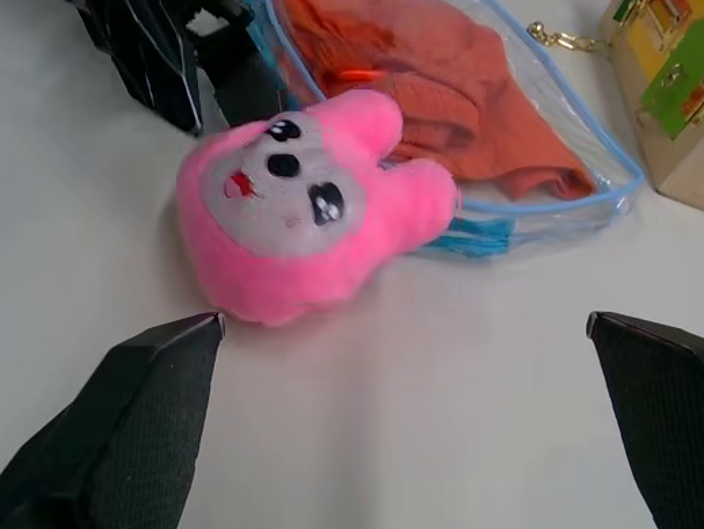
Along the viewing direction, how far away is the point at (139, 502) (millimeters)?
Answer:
65 mm
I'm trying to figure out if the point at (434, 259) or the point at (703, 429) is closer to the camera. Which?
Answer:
the point at (703, 429)
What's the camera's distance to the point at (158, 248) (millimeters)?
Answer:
227 mm
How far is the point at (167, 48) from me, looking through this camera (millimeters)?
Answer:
183 mm
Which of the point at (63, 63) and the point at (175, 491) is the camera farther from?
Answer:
the point at (63, 63)
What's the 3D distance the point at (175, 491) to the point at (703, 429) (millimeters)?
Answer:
73 mm
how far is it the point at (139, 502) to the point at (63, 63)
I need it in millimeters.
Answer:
299 mm
